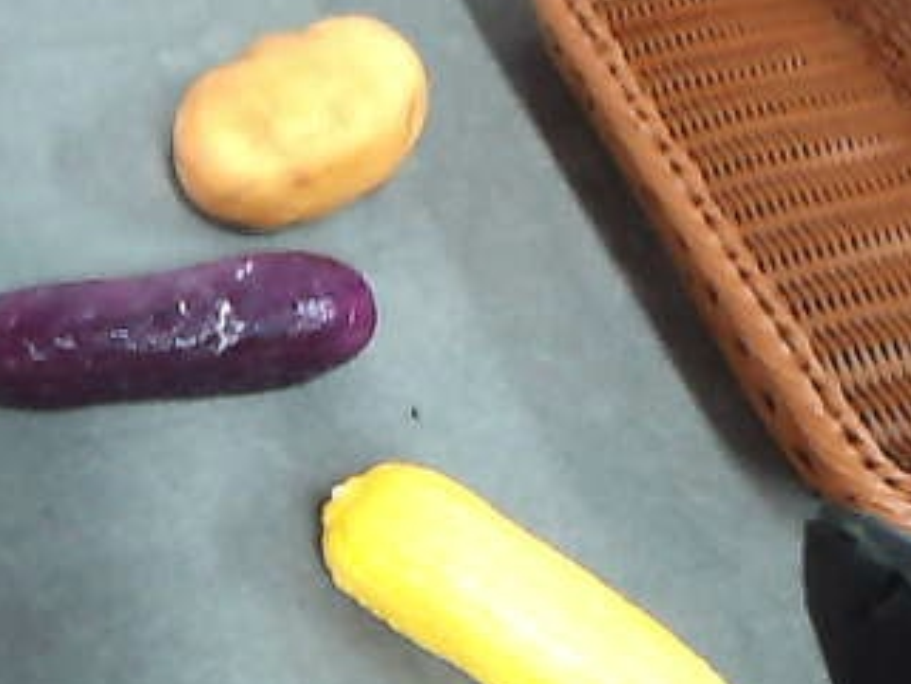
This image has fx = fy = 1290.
**Question:** Give the end-effector-frame move to the corn at pixel 540,631, all three parts.
[1] right 4.4cm, up 13.2cm and forward 17.4cm
[2] left 4.4cm, up 13.2cm and forward 17.4cm
[3] left 4.4cm, down 13.2cm and forward 17.4cm
[4] right 4.4cm, down 13.2cm and forward 17.4cm
**Answer:** 4

